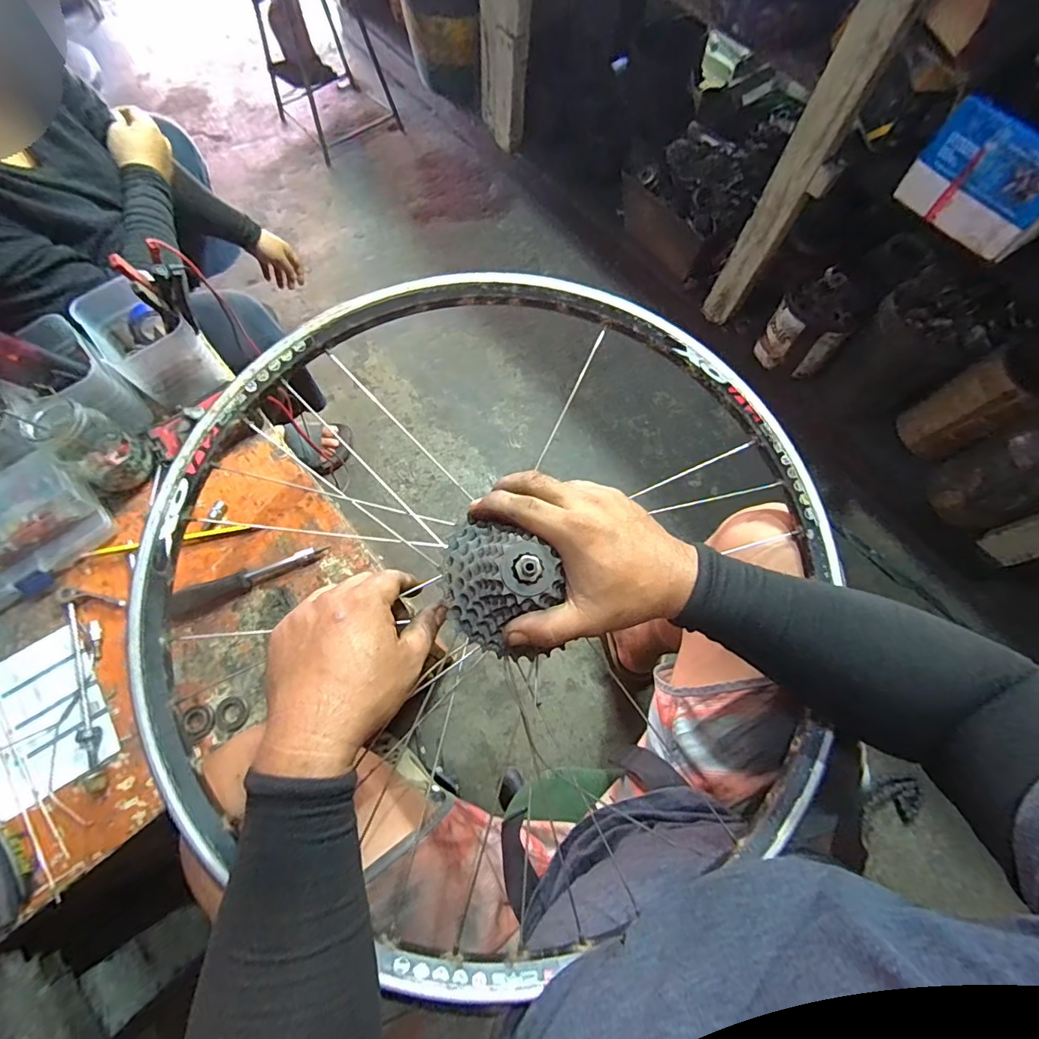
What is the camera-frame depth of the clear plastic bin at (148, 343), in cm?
56.4
